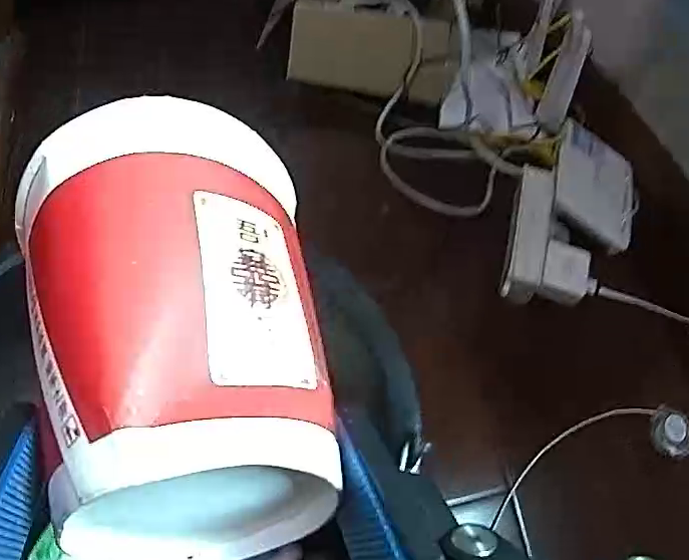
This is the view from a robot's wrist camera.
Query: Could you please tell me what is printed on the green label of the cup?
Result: The label is white, with dark Chinese characters.
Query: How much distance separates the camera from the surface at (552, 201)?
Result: 0.609 m.
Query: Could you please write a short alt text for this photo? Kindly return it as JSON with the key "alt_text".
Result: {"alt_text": "A red and white container between blue gripper fingers, above a dark floor with white cables and electrical devices."}
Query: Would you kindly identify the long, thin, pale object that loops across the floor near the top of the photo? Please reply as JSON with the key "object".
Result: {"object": "cable"}
